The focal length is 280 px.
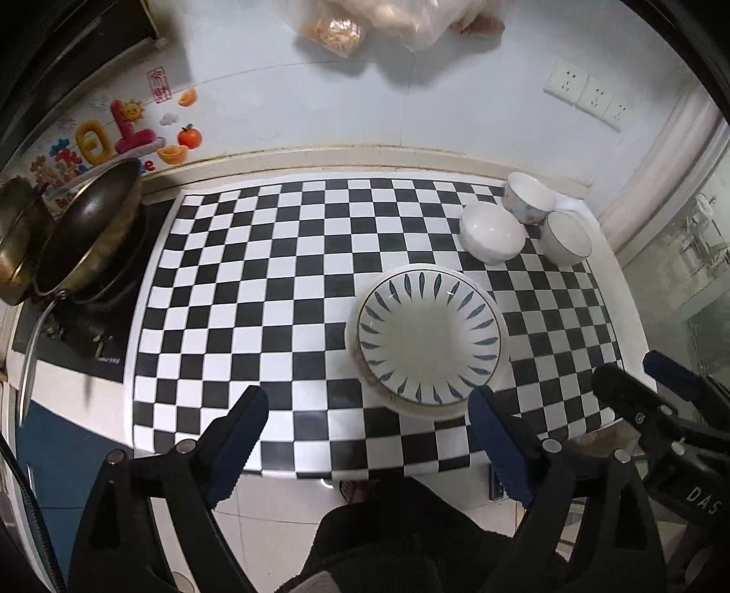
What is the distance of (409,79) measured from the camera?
367mm

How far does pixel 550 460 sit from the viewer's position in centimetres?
6.9

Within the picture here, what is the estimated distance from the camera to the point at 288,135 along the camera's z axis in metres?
0.481

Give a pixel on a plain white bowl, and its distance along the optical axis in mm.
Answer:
(490, 230), 438 mm

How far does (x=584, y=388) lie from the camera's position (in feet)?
1.154

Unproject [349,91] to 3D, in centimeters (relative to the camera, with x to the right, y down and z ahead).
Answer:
(-2.9, -39.0, 39.4)

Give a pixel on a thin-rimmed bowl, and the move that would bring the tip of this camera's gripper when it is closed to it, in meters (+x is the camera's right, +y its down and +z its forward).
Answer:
(565, 237), offset (0.403, -0.176, 0.320)

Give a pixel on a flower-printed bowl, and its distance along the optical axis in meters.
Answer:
[529, 196], 0.463 meters

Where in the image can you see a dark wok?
(91, 237)

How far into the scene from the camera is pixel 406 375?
0.326 meters

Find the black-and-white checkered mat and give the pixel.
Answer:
(256,274)

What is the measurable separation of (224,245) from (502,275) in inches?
19.04

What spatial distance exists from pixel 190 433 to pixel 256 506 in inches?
34.77

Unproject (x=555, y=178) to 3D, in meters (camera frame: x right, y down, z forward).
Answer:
(0.464, -0.317, 0.518)

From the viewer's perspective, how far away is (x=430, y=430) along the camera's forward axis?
0.329m

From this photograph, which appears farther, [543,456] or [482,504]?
[482,504]

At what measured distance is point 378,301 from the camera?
362 mm

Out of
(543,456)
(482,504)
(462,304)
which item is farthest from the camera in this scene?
(482,504)

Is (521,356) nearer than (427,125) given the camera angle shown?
Yes

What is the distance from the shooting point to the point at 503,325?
342 mm

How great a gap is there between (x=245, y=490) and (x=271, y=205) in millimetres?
1088

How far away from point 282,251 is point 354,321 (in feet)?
0.615
